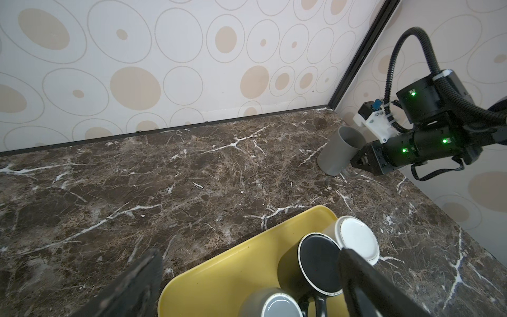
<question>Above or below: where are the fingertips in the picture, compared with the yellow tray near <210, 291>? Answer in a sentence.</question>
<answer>In the picture, the fingertips are above the yellow tray near <210, 291>.</answer>
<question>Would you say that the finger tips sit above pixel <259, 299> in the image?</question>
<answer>Yes.</answer>
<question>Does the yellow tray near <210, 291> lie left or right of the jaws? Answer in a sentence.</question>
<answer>To line up with the yellow tray near <210, 291>, the gripper must shift left.</answer>
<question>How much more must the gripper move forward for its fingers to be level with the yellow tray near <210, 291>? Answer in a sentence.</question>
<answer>The axial distance from the jaws to the yellow tray near <210, 291> is 10.9 centimetres.</answer>
